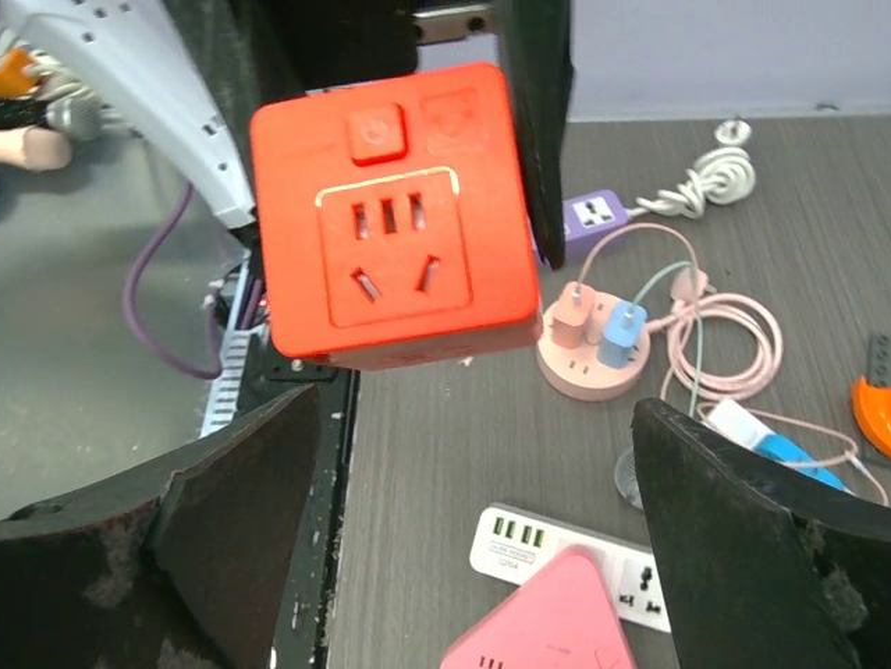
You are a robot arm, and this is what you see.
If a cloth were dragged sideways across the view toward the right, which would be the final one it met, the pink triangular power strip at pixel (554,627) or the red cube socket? The pink triangular power strip.
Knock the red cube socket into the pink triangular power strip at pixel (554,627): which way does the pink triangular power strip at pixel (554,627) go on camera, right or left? Right.
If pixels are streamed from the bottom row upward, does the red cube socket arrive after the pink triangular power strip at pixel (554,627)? Yes.
